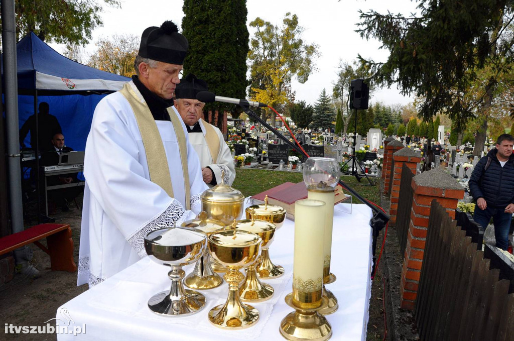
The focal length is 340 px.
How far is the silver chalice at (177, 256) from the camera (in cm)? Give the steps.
Edges: (176, 226), (176, 316)
Real size ≈ 29.7 cm
Apparent size = 316 − 226 = 90 px
Distance from the camera = focal length × real size ÷ apparent size = 340 × 29.7 ÷ 90 = 112.2 cm
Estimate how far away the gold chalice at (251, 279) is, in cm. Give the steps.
Edges: (254, 219), (254, 302)
Real size ≈ 30.5 cm
Apparent size = 302 − 219 = 83 px
Distance from the camera = focal length × real size ÷ apparent size = 340 × 30.5 ÷ 83 = 124.9 cm
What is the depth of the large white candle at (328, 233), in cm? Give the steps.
Edges: (323, 190), (324, 284)
Real size ≈ 32.0 cm
Apparent size = √((324 − 323)² + (284 − 190)²) = 94 px
Distance from the camera = focal length × real size ÷ apparent size = 340 × 32.0 ÷ 94 = 115.7 cm
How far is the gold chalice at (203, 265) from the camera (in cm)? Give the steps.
Edges: (203, 211), (205, 289)
Real size ≈ 31.5 cm
Apparent size = √((205 − 203)² + (289 − 211)²) = 78 px
Distance from the camera = focal length × real size ÷ apparent size = 340 × 31.5 ÷ 78 = 137.3 cm
